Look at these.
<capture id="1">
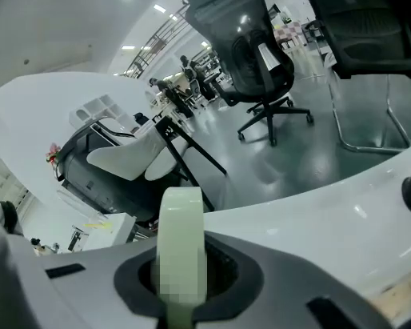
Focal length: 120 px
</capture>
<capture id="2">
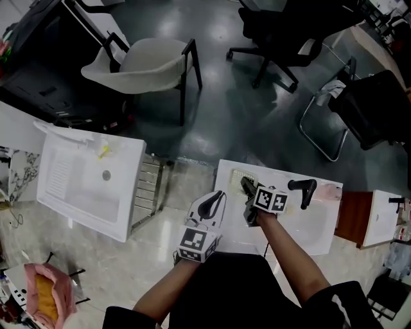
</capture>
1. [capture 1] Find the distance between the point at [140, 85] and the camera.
328 centimetres
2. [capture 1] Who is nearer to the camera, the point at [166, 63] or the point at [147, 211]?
The point at [147, 211]
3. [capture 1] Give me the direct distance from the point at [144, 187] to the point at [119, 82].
350 centimetres
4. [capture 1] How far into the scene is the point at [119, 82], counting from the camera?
253 centimetres
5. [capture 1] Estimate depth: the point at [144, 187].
90 centimetres
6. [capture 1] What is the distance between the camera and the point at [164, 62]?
432 centimetres
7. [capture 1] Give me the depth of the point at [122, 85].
260 centimetres
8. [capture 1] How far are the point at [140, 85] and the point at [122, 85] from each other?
80 centimetres
